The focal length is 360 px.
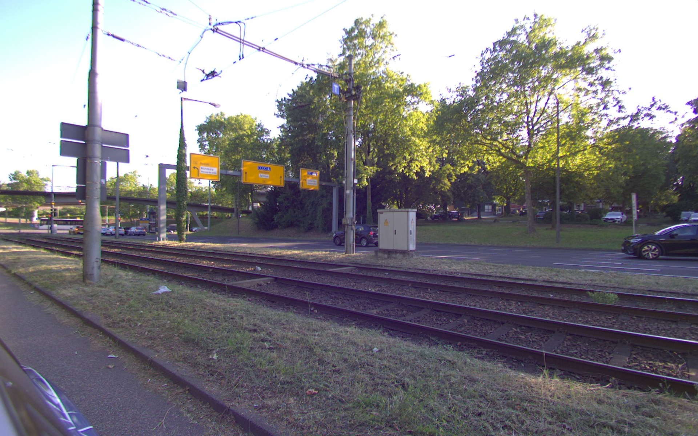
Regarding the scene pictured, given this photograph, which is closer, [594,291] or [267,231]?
[594,291]

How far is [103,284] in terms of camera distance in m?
8.26

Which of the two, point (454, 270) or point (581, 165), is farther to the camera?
point (581, 165)

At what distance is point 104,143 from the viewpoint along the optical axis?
8690 mm

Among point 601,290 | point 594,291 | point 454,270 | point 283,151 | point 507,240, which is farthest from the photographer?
point 283,151

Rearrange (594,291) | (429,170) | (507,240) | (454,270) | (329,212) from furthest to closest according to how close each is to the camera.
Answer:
(329,212) > (429,170) > (507,240) > (454,270) > (594,291)

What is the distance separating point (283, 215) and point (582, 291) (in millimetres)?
43462

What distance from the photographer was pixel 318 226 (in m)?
44.0

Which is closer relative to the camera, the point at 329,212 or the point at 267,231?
the point at 329,212

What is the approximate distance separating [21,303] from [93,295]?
1.58 metres

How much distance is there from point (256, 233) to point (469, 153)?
3141cm

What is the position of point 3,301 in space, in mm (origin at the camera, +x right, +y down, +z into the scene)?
(-6626, 1596, 7062)

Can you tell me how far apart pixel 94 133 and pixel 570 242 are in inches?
1090

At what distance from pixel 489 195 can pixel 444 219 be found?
48.1ft

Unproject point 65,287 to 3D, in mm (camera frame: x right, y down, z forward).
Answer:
(-5942, 1462, 7746)

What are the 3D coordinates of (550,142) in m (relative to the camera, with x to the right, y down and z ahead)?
(17.24, -6.01, 30.20)

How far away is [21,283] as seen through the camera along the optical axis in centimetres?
887

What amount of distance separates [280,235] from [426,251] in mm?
28470

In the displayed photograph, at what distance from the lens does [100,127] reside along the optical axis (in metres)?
8.39

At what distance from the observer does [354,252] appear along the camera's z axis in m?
15.0

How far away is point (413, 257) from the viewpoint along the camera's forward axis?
504 inches

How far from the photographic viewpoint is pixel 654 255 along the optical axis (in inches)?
618

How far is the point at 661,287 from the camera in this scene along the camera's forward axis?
770cm
